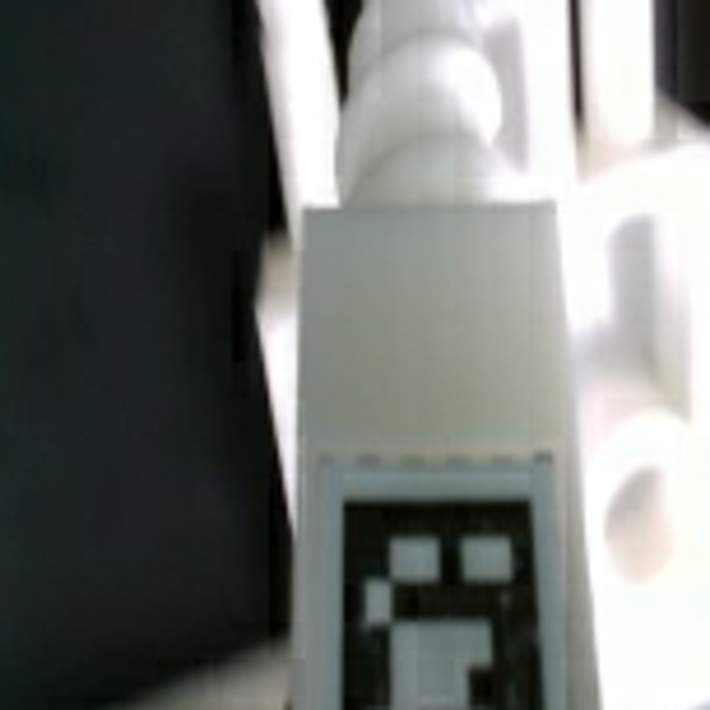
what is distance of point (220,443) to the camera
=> Looks like 201 mm.
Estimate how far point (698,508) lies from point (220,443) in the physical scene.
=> Looks like 125 mm.
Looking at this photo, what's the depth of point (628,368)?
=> It's 182 mm away.
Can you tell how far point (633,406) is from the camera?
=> It's 177 mm away.
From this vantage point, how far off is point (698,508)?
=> I'd say 180 mm.
